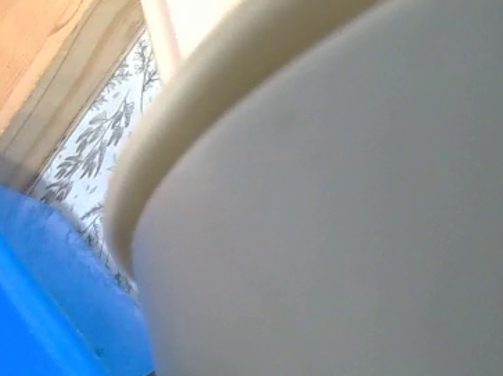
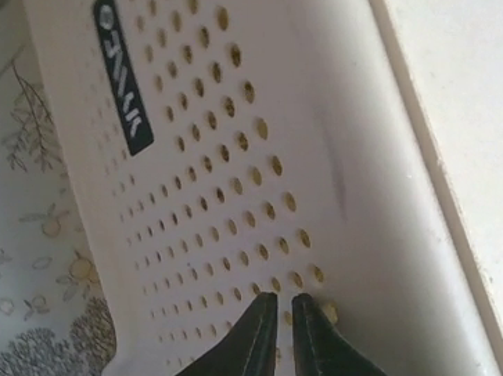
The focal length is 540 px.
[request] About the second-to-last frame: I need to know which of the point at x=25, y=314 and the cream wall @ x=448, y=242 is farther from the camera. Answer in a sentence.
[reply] That's the point at x=25, y=314.
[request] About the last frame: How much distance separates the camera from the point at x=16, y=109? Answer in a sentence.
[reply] That's 270 mm.
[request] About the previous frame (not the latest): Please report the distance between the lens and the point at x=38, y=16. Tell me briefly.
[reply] Depth: 480 mm.
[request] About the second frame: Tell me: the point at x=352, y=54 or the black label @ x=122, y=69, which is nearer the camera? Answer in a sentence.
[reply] The point at x=352, y=54 is closer.
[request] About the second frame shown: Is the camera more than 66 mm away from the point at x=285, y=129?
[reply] yes
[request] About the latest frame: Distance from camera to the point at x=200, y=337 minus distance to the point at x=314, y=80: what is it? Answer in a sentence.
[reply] The gap is 64 mm.
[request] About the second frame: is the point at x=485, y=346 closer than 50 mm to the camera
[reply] no
